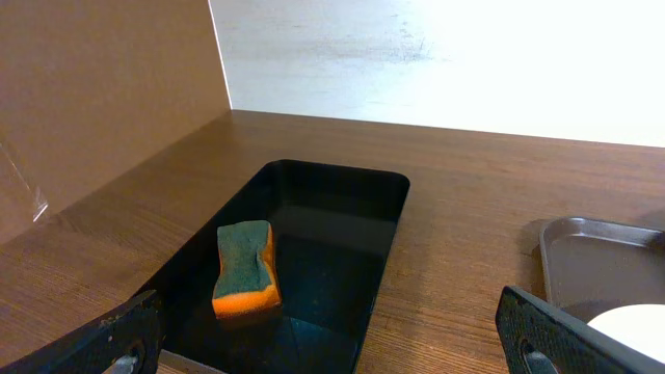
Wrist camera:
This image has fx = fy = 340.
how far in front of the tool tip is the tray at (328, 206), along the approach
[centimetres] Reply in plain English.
The fingertips would draw level with the tray at (328, 206) after a forward move of 30.1 centimetres.
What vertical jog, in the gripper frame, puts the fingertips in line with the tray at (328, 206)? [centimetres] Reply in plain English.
The up/down offset of the tray at (328, 206) from the tool axis, in the end effector's frame, is 13.6 centimetres down.
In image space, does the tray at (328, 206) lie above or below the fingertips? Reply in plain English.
The tray at (328, 206) appears above the fingertips in the shot.
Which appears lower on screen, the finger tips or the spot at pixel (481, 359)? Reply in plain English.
The spot at pixel (481, 359) is lower in the picture.
